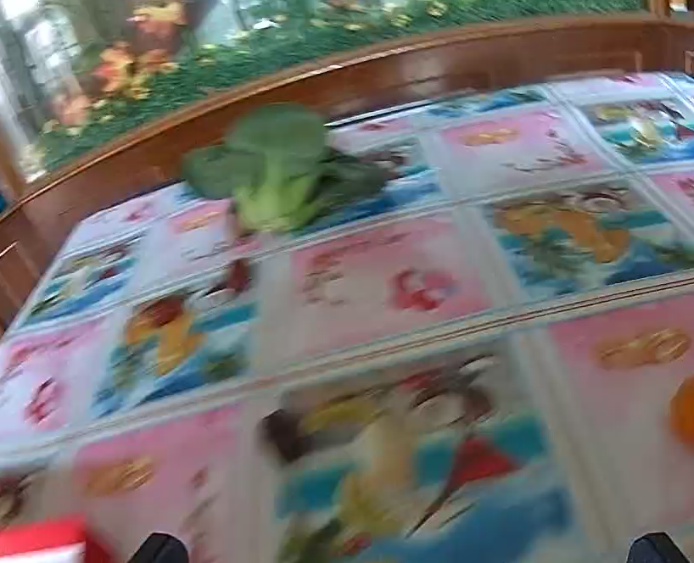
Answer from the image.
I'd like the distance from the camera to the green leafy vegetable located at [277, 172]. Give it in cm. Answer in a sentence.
The green leafy vegetable located at [277, 172] sits 40.0 cm from the camera.
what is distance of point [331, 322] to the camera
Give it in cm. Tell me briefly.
The image puts point [331, 322] at a depth of 31.2 cm.
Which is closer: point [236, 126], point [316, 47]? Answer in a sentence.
In the comparison between point [236, 126] and point [316, 47], the closer to the camera is point [236, 126].
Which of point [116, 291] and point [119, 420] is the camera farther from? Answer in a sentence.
Of point [116, 291] and point [119, 420], the one farther from the camera is point [116, 291].
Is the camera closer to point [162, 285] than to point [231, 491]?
no
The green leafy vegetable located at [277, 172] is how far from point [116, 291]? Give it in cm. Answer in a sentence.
A string stretched from point [116, 291] to the green leafy vegetable located at [277, 172] would measure 18.4 cm.
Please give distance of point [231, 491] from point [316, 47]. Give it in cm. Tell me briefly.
As the crow flies, point [231, 491] to point [316, 47] is 117.4 cm.
